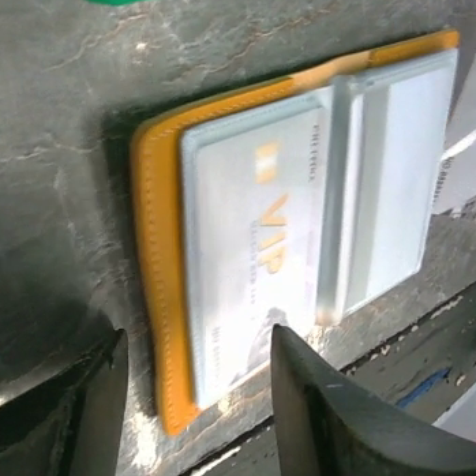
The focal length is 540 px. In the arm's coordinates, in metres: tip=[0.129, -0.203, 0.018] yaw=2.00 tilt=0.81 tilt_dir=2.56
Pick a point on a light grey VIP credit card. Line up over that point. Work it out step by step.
Light grey VIP credit card: pixel (254, 162)
Where the gripper would land: (174, 329)
Gap right in the image ≈ 0.025 m
Gap up in the image ≈ 0.046 m
Image right, in the arm's axes = (cos(yaw), sin(yaw)) = (cos(2.00), sin(2.00)) = (-0.416, 0.909)
Image up, in the arm's axes = (-sin(yaw), cos(yaw)) = (-0.909, -0.416)
Move = gap right × image right + gap up × image up = 0.025 × (-0.416, 0.909) + 0.046 × (-0.909, -0.416) = (-0.052, 0.004) m
Goal = tip + move = (0.129, -0.203) + (-0.052, 0.004) = (0.077, -0.199) m
Distance to move = √((-0.052)² + 0.004²) = 0.052 m
Lined up already (within 0.02 m)? 0.052 ≥ 0.02, so no
